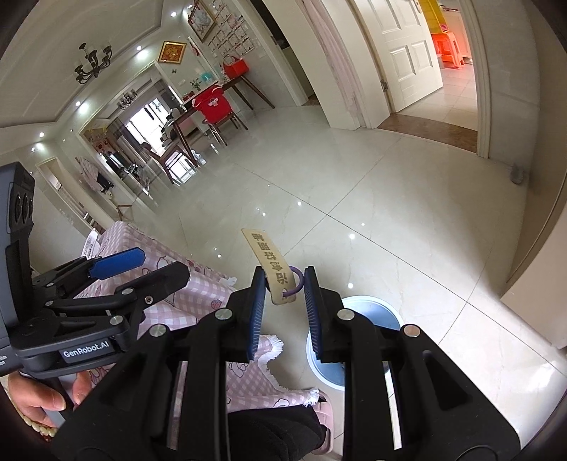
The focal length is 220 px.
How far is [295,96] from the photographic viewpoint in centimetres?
236.2

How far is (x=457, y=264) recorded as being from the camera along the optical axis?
0.610 meters

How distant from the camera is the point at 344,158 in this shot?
1.328 meters

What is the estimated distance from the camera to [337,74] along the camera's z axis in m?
1.178

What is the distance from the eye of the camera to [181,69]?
314.9cm

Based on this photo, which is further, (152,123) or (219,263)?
(152,123)

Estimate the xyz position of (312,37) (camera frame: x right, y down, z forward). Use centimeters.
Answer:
(17.4, -116.2, 103.1)

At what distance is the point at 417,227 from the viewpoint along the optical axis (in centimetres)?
79.5

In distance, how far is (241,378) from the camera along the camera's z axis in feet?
1.255

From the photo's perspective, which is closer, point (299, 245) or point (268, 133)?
point (299, 245)

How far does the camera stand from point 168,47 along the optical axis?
108.91 inches

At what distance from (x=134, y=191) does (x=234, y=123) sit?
8.611ft

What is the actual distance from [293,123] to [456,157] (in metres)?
1.649

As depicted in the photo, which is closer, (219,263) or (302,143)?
(219,263)

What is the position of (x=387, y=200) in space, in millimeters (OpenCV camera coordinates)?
(490, -90, 963)

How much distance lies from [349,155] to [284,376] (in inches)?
49.91

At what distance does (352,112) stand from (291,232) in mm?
982
